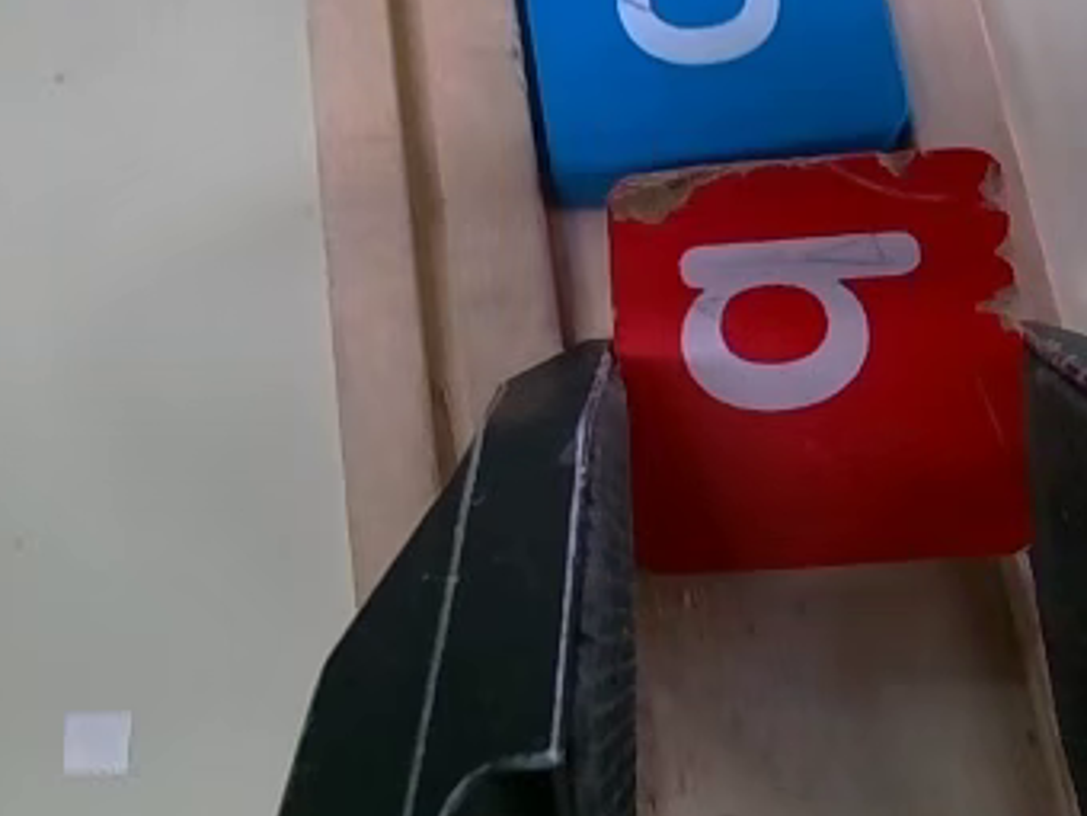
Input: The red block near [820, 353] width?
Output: around 2.9 cm
